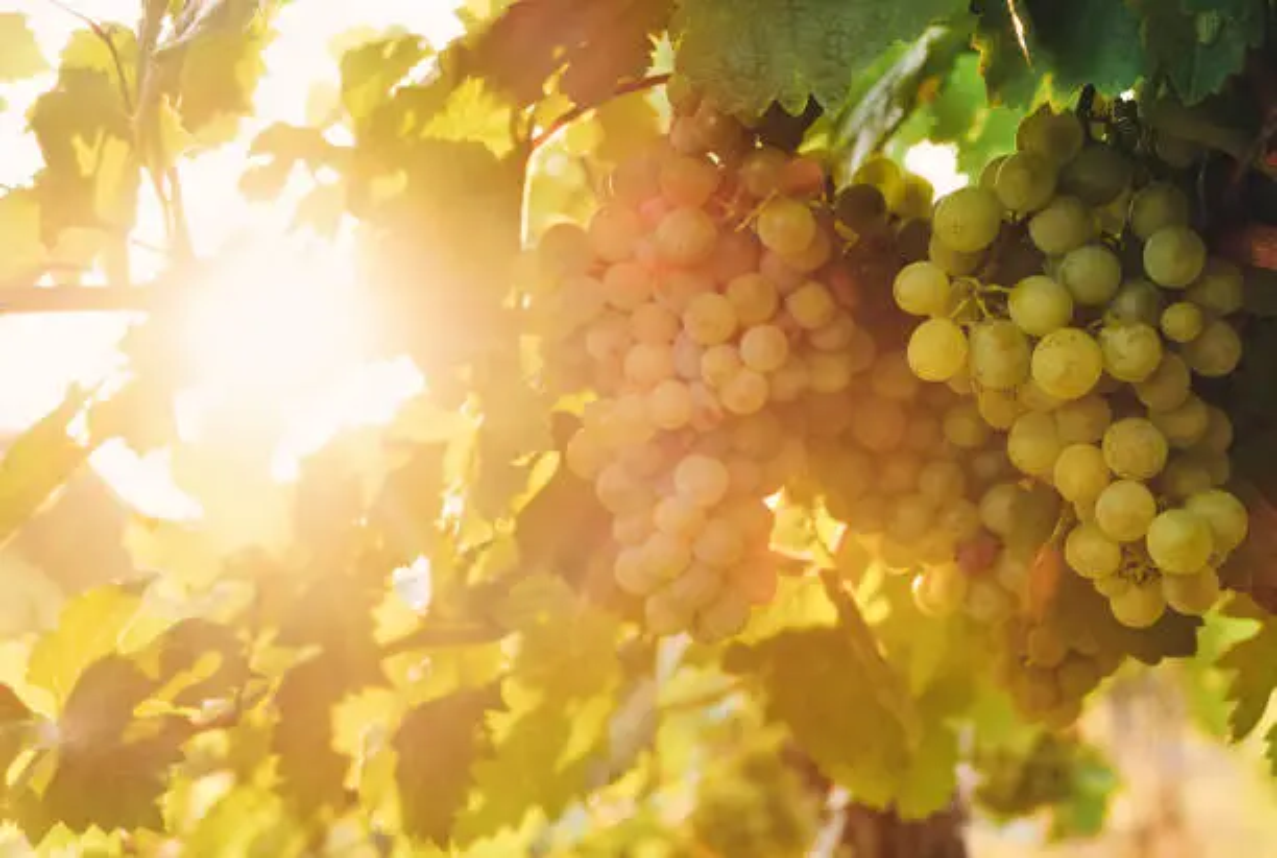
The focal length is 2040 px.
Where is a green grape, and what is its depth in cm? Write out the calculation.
Position in the image: (1067, 364)
Opposite edges: (1033, 380), (1098, 345)
Apparent span = √((1098 - 1033)² + (380 - 345)²) = 74 px
True span ≈ 1.8 cm
Depth = focal length · true span / apparent span = 2040 · 1.8 / 74 = 49.6 cm
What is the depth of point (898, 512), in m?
0.581
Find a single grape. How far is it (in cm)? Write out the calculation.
Position in the image: (967, 220)
Opposite edges: (933, 234), (1000, 203)
Apparent span = √((1000 - 933)² + (234 - 203)²) = 74 px
True span ≈ 1.9 cm
Depth = focal length · true span / apparent span = 2040 · 1.9 / 74 = 52.4 cm
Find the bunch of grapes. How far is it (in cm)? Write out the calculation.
Position in the image: (706, 355)
Opposite edges: (677, 631), (727, 117)
Apparent span = √((727 - 677)² + (631 - 117)²) = 516 px
True span ≈ 14.2 cm
Depth = focal length · true span / apparent span = 2040 · 14.2 / 516 = 56.1 cm
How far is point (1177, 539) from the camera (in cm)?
49.7
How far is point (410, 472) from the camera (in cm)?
66.9
